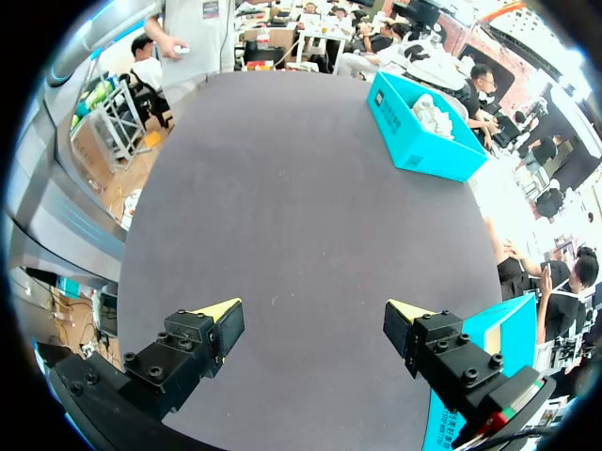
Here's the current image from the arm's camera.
- Distance of the spot at pixel x=269, y=101 from camera < 200 mm?
- No
- What is the Euclidean distance between the spot at pixel x=357, y=291 and the spot at pixel x=481, y=263? Roughly is fine.
- 395 mm
- Work out how far the spot at pixel x=481, y=263 is from the camera's viewpoint. Roughly is fine.
- 402 mm
- Find the distance between the spot at pixel x=390, y=231 and the camera. Roughly is fine.
- 391 mm
- For this image, determine the depth of the spot at pixel x=357, y=291. Roughly is fine.
- 331 mm
